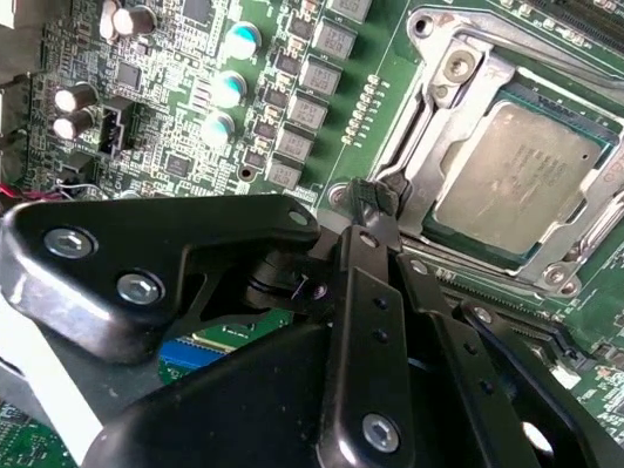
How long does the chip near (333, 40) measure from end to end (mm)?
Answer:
11
